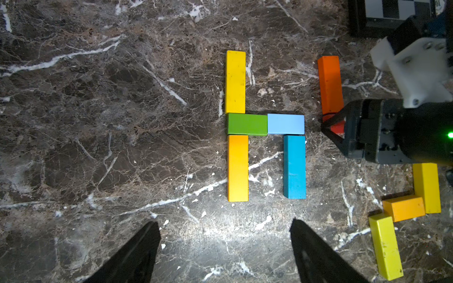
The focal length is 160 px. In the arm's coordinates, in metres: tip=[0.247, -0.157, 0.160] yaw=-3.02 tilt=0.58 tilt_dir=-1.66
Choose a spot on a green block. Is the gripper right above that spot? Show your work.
Green block: at (244, 124)
Where the gripper would land: (209, 183)
Error right in the picture ≈ 0.050 m
Error up in the picture ≈ 0.082 m
Picture right, in the arm's axes = (cos(yaw), sin(yaw)) = (cos(-3.02), sin(-3.02)) = (-0.993, -0.121)
Picture up, in the arm's axes = (-sin(yaw), cos(yaw)) = (0.121, -0.993)
Move = error right × picture right + error up × picture up = 0.050 × (-0.993, -0.121) + 0.082 × (0.121, -0.993) = (-0.040, -0.087) m
New position = tip + move = (0.247, -0.157) + (-0.040, -0.087) = (0.207, -0.244) m
Distance to move = √((-0.040)² + (-0.087)²) = 0.096 m
Lined up (within 0.02 m)? 0.096 ≥ 0.02, so no
